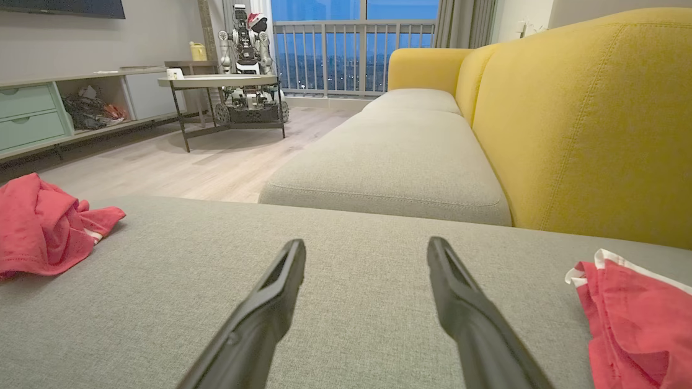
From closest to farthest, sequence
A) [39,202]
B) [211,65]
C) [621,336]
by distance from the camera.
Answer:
[621,336] < [39,202] < [211,65]

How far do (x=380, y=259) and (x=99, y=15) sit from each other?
8.806ft

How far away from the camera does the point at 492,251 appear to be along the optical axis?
0.351 meters

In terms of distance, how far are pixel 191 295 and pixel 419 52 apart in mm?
2473

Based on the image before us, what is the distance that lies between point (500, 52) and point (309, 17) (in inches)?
110.47

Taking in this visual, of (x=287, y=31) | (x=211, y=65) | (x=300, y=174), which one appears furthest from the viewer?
(x=287, y=31)

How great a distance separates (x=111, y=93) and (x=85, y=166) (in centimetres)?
62.2

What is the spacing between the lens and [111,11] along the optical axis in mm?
2099

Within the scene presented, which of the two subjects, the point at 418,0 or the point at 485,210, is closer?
the point at 485,210

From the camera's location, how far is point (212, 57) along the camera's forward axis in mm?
2951

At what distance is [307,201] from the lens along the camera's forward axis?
0.648 meters

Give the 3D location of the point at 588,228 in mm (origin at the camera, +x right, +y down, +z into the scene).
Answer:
(395, 55, 475)

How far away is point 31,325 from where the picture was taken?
27.1 centimetres

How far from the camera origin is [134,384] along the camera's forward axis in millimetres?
219

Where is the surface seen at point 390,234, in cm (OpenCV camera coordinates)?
(5.8, 5.1, 38.9)

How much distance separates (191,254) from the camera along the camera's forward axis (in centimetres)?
35.8

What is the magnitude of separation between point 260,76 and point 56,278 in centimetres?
204.5

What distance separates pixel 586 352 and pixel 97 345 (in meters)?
0.386

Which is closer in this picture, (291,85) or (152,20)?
(152,20)

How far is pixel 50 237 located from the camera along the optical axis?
33.7cm

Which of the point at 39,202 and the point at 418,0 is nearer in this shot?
the point at 39,202

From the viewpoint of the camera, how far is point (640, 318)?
7.81 inches

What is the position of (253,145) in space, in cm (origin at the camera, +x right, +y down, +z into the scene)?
(-61.7, -32.7, 211.2)
